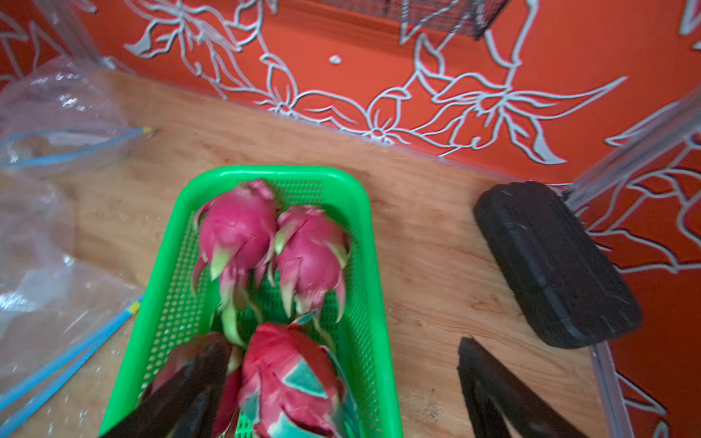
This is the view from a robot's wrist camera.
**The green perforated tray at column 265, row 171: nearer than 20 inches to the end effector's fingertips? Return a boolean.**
True

